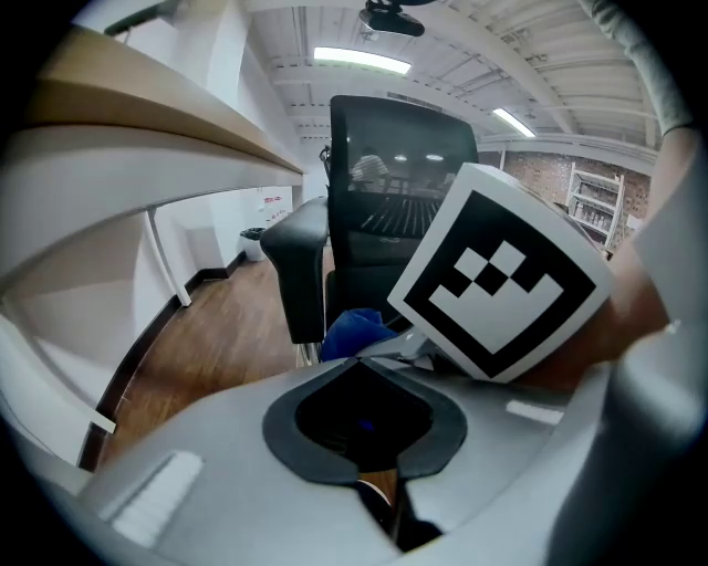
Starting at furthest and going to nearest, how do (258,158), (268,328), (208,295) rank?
(208,295), (268,328), (258,158)

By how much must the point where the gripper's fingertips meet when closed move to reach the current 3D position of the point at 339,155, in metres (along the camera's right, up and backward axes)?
(-0.051, 0.369, -0.247)

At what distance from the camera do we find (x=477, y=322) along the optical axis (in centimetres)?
5.0

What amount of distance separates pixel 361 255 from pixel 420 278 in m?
0.432

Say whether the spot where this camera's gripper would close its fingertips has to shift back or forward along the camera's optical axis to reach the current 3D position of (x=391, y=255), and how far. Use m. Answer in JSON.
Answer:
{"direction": "forward", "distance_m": 0.398}

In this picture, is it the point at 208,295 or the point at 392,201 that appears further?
the point at 208,295

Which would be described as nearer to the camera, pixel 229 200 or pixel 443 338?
pixel 443 338

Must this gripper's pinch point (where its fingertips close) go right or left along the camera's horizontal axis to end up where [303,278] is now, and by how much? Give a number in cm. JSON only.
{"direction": "left", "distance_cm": 4.0}

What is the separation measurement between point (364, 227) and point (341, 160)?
179mm

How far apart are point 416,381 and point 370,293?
0.342 m

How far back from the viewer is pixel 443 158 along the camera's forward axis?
0.404m

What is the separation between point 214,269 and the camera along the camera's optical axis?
1.137 metres

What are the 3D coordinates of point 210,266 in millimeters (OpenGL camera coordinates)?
(-1205, 122, -1124)

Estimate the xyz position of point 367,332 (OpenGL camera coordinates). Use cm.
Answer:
(1.2, -5.4, -17.3)

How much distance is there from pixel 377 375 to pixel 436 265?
65 mm

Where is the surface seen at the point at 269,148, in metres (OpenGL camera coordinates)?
(-0.122, 0.188, -0.183)

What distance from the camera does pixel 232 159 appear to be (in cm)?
14.6

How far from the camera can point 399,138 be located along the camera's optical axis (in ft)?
1.259

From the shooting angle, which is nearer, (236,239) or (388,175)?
(388,175)

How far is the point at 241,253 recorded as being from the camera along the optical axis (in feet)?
4.712

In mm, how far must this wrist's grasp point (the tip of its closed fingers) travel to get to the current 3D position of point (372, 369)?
22

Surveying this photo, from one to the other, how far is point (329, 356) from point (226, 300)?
1194mm

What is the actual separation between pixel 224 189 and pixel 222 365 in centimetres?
82.2

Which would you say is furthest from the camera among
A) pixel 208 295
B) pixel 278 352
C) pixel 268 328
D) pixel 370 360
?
pixel 208 295

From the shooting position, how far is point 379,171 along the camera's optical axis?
1.285 ft

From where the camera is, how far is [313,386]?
72mm

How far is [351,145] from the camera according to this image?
1.190ft
